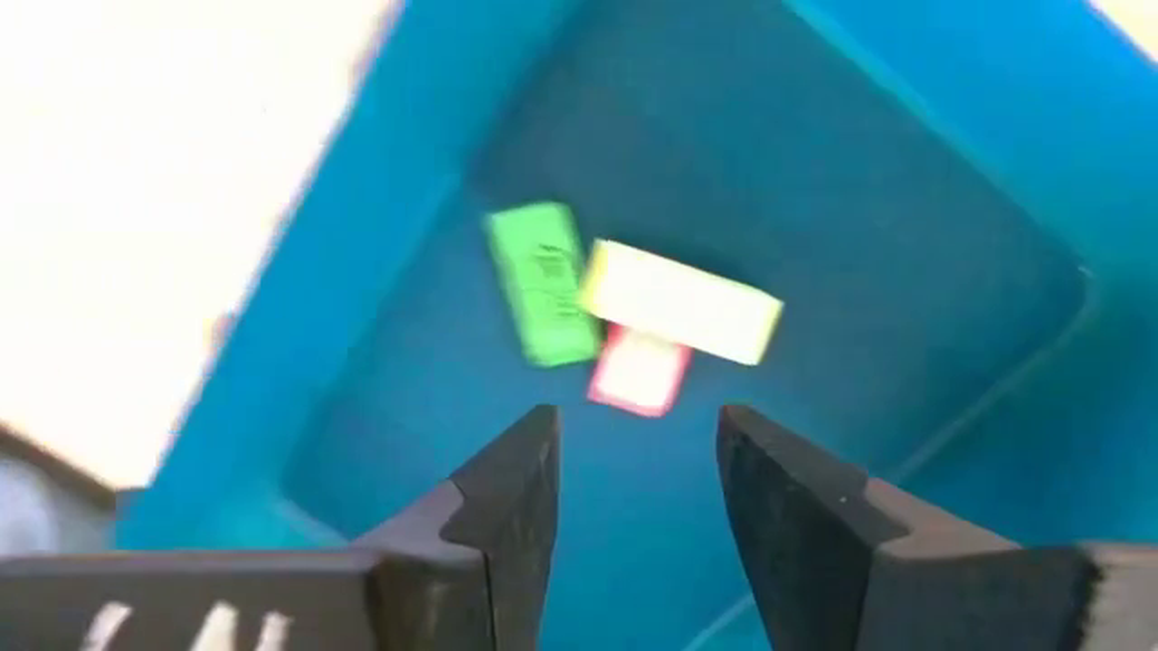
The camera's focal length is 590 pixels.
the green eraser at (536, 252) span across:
0.022 meters.
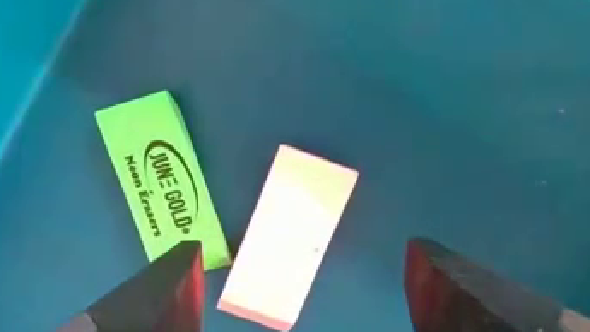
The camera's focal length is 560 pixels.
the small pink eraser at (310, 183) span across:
0.021 meters.
